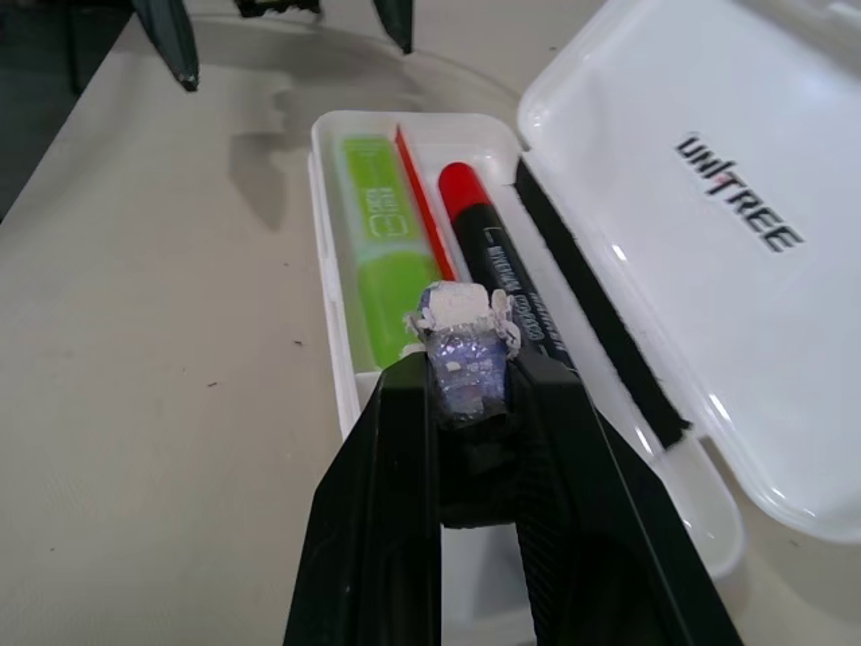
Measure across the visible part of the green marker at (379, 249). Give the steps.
Actual size ~ 2.5 cm
Opposite edges: (354, 255), (425, 239)
Size in pixels = sqrt((425 - 354)**2 + (255 - 239)**2) = 73 px
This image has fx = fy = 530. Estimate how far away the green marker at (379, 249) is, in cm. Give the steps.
Depth = focal length * actual size / size in pixels = 530 * 2.5 / 73 = 18.2 cm
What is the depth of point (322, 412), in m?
0.153
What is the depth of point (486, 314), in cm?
9.8
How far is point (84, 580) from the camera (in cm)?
11.8
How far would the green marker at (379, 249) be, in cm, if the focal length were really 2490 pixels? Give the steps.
Depth = focal length * actual size / size in pixels = 2490 * 2.5 / 73 = 85.3 cm
